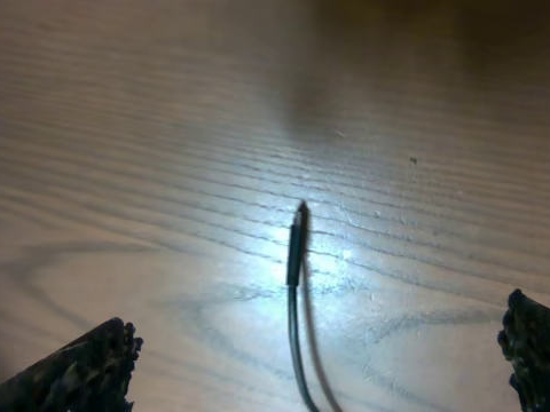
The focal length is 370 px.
Say the depth of point (183, 173). Use m. Answer: 0.186 meters.
What distance separates point (148, 17) from the camera, in m? Answer: 0.167 meters.
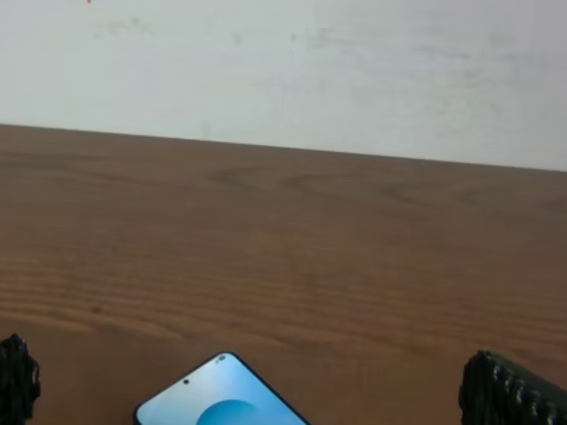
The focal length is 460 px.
Say the depth of point (469, 121). Use m. Answer: 0.621 meters.
What distance separates point (524, 397) from the camera, in m? Answer: 0.080 meters.
